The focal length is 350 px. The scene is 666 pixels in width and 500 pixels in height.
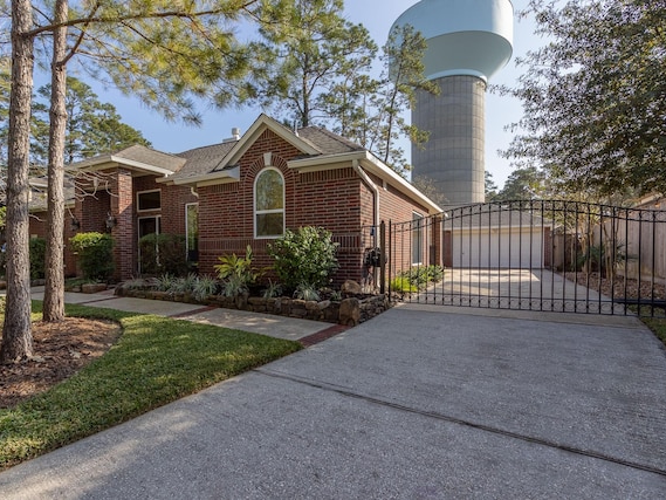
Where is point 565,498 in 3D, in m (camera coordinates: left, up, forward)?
(-1.31, -1.39, 1.99)

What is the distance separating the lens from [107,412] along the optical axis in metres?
2.78

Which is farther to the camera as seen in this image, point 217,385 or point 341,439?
point 217,385

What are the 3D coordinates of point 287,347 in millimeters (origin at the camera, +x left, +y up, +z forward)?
(612, -1294, 4597)

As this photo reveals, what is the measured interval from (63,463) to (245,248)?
6.56 m

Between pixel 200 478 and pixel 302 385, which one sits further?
pixel 302 385

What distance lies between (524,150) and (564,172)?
130 cm

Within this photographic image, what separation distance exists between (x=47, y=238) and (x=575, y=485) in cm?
733

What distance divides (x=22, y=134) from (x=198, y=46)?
2410 mm

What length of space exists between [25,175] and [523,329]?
720 cm

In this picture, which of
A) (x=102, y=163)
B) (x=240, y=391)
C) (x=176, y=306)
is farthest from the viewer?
(x=102, y=163)

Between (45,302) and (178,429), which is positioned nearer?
(178,429)

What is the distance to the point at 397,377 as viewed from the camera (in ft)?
12.2

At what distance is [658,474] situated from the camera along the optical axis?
2207 millimetres

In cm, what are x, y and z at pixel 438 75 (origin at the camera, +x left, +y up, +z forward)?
(-1261, 2096, 4202)

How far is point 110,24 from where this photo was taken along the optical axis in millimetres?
4197

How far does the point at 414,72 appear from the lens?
1820 centimetres

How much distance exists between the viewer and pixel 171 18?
455 centimetres

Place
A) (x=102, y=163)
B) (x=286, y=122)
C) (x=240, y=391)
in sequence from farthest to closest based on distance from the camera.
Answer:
(x=286, y=122) > (x=102, y=163) > (x=240, y=391)

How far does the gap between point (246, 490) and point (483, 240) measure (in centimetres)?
2009

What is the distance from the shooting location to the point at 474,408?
3.06 metres

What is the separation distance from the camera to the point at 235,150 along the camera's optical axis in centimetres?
856

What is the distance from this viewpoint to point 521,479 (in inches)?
84.3
